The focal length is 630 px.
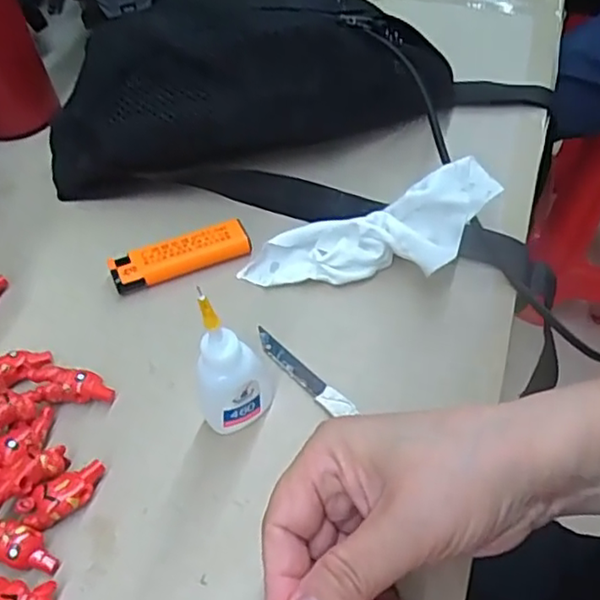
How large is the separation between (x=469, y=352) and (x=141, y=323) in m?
0.18

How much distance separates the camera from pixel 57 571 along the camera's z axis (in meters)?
0.27

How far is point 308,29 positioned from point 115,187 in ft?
0.52

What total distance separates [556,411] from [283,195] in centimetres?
21.8

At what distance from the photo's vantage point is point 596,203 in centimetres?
101.6

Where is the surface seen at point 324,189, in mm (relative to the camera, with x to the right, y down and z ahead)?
(15, -68, 391)

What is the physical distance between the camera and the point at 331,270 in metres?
0.35

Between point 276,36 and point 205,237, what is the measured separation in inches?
4.89

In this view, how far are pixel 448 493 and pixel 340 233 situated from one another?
7.14 inches

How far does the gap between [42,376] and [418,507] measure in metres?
0.21

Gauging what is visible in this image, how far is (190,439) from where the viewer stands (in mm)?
308

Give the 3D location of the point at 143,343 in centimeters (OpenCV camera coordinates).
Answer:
(-8.5, 2.4, 34.2)

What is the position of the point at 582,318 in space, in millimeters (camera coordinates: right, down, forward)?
(544, 35, 1220)

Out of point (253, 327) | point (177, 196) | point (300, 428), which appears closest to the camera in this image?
point (300, 428)

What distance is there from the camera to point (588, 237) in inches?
41.98

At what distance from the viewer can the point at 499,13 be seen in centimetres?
54.7

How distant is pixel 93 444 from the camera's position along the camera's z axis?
0.31m

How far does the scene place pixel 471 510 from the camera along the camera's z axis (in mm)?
213

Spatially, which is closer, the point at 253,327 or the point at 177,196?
the point at 253,327

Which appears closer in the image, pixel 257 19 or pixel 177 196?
pixel 257 19

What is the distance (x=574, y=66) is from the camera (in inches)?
31.83

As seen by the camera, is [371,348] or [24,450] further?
[371,348]

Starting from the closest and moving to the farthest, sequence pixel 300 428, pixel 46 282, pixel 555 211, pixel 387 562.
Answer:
pixel 387 562, pixel 300 428, pixel 46 282, pixel 555 211
